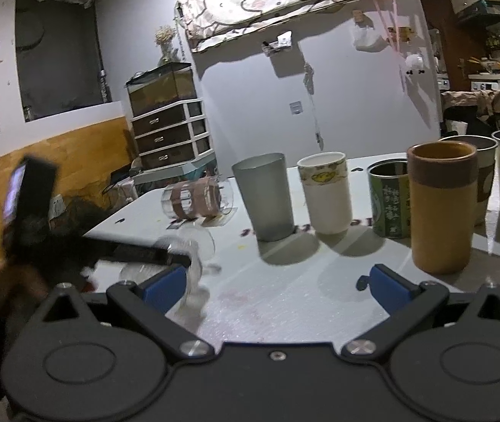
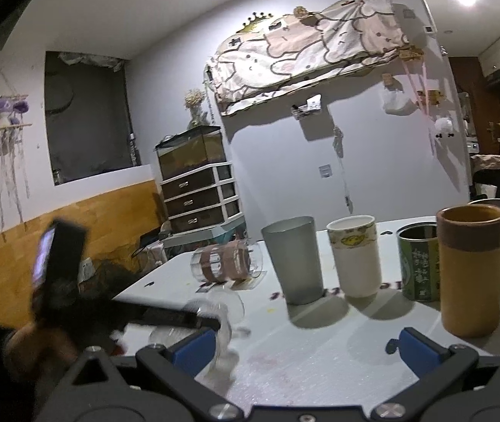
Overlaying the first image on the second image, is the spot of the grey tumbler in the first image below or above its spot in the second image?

Above.

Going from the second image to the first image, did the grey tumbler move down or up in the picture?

Up.

